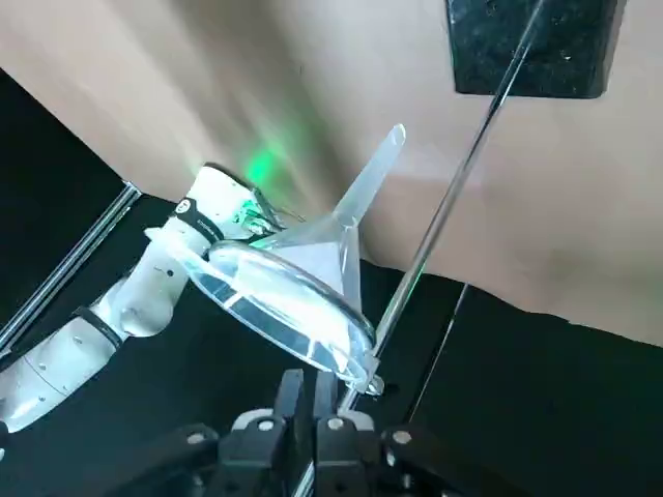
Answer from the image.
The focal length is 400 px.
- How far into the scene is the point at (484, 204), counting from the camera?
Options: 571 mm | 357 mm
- 571 mm
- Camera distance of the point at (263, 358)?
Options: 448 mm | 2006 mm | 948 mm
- 948 mm
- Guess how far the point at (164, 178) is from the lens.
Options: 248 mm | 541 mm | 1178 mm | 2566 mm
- 1178 mm
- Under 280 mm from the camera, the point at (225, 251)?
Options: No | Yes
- Yes
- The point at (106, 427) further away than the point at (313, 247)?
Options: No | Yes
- Yes
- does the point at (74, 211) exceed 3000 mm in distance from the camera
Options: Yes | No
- No
